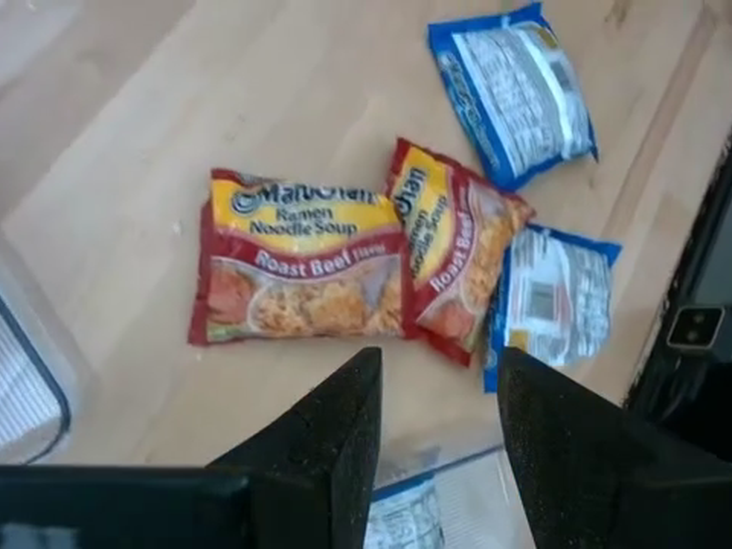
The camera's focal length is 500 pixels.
Estimate how far from the lens point column 624, row 308 is. Use cm. Just the number.
Answer: 44.4
What is the depth value of point column 170, row 139? Use cm. Just the number.
Answer: 34.2
Point column 170, row 139 from point column 452, row 378, distance? Use cm. Just the number.
Answer: 26.7
In three-dimensional space, how far apart are point column 388, row 206 and point column 339, row 226? Use cm. Just the number.
Answer: 3.8
camera to point column 388, row 206 distance pls
Use cm. Just the number.
Answer: 32.9
Does point column 452, row 378 fall at a range of less than 20 cm from the camera? Write 1 for yes and 0 for no.
Answer: 0
How far back from the lens is point column 252, row 189? Use cm. Just the number.
Answer: 32.3
